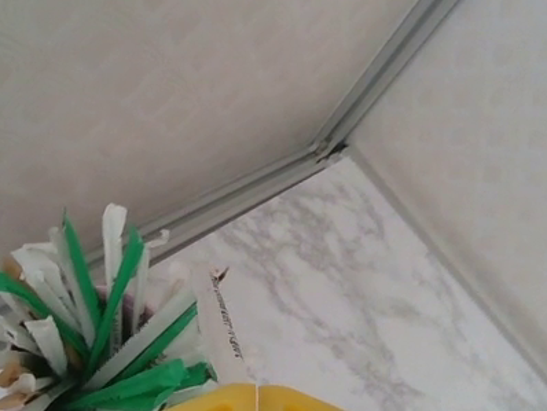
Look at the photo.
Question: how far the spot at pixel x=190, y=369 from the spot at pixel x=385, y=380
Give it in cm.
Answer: The distance is about 34.7 centimeters.

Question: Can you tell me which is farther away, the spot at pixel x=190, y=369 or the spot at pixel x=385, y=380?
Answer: I think the spot at pixel x=385, y=380.

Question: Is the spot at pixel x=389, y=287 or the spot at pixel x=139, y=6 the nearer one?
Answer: The spot at pixel x=139, y=6 is nearer.

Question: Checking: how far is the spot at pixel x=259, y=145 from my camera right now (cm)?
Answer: Close to 66.9 centimeters.

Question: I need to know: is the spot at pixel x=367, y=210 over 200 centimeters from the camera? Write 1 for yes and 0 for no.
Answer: 0

